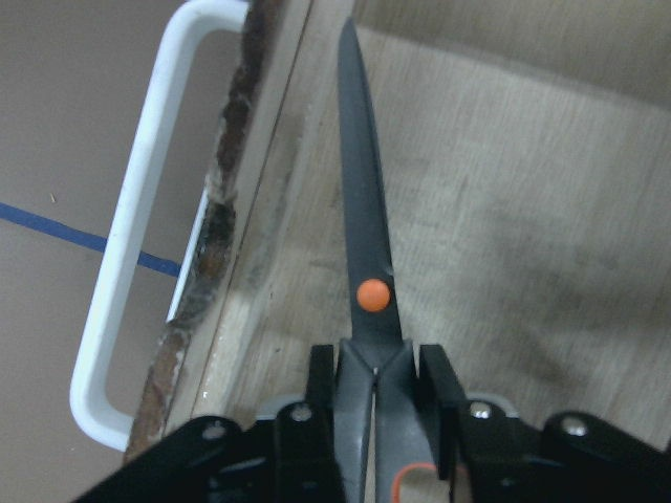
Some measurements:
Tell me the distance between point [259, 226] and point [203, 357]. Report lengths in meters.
0.046 m
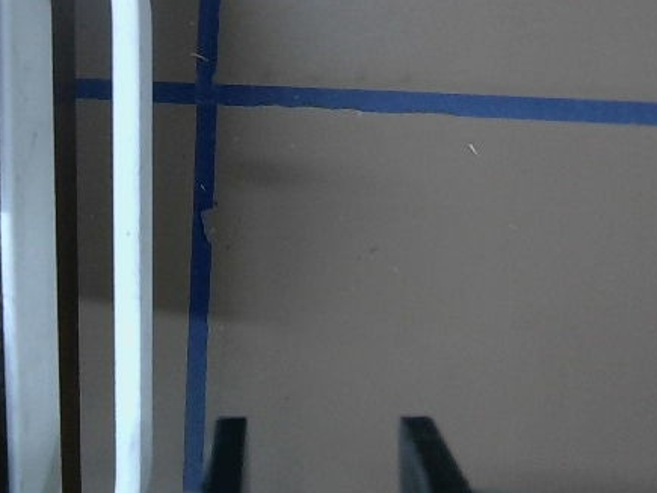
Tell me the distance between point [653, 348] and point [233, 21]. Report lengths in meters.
0.235 m
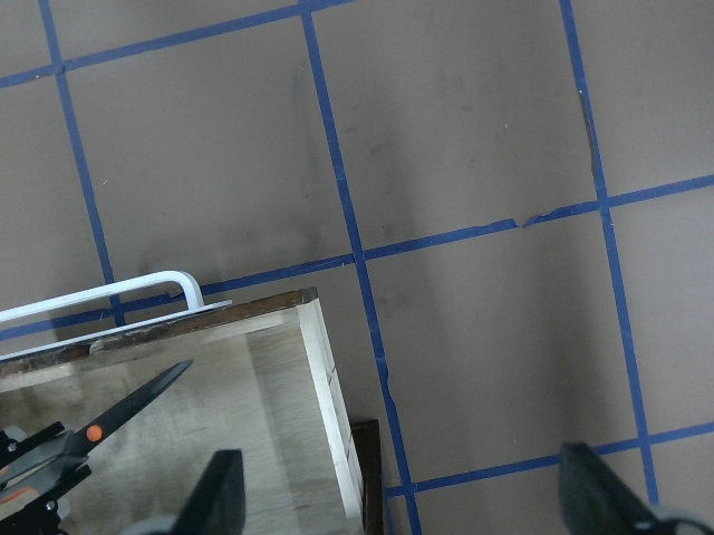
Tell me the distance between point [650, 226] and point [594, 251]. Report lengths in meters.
0.058 m
